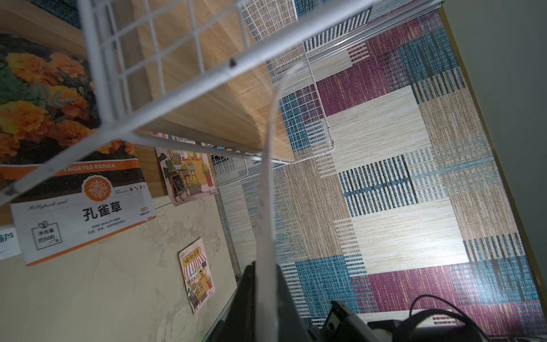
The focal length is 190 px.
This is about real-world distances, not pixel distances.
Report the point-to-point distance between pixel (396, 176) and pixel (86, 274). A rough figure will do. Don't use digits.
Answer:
eighty-five centimetres
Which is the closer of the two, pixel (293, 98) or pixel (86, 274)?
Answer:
pixel (86, 274)
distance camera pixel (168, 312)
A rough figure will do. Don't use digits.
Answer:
forty-eight centimetres
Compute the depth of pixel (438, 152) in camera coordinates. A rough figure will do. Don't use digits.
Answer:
sixty-one centimetres
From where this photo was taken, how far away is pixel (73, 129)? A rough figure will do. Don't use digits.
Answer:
eighteen centimetres
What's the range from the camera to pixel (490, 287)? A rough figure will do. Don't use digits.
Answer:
fifty-nine centimetres
